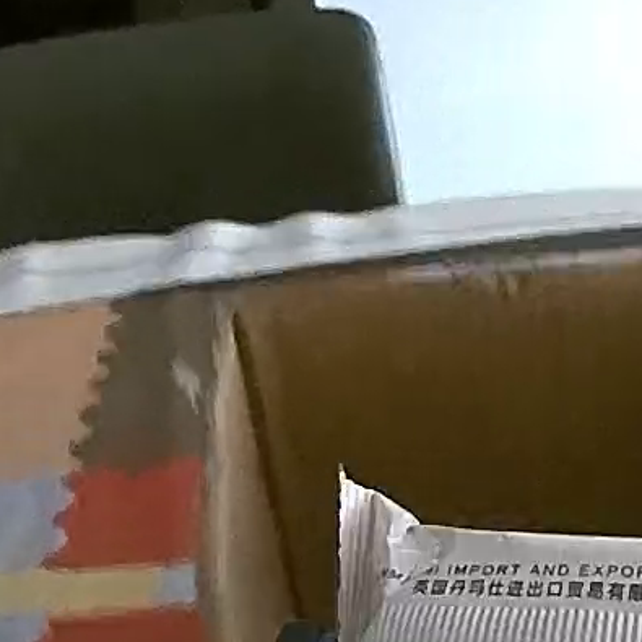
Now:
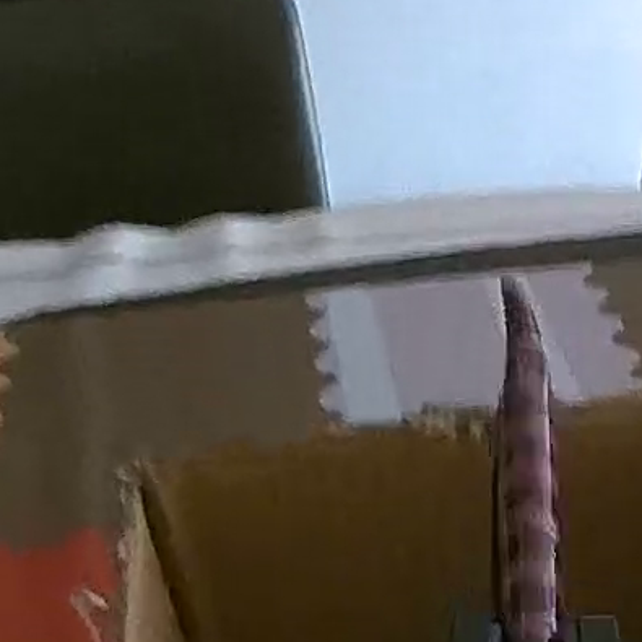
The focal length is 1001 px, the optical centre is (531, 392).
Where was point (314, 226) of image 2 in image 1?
[394, 220]
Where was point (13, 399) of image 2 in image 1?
[119, 356]
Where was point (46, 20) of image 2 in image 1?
[147, 46]
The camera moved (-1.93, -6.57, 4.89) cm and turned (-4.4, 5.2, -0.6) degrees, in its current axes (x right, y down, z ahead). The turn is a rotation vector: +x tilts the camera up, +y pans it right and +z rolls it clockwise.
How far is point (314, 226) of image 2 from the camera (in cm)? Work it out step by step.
In image 1: (394, 220)
Lens distortion: small
Corrected for the turn = (394, 220) rotated by (4.4, -5.2, 0.6) degrees = (299, 134)
Shift in y = 134 − 226 = -92 px
Pixels from centre = 134 − 392 = -258 px
Depth = (focal length × move down − pixels from centre × move ahead) / shift = (1001 × (-6.57) − (-258) × 4.89) / (-92) = (-6576.57 − (-1261.62)) / (-92) = -5314.95 / (-92) = 57.8 cm
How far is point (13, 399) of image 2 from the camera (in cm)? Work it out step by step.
In image 1: (119, 356)
Lens distortion: too large to triangulate
Estimated depth ≈ 45.4 cm
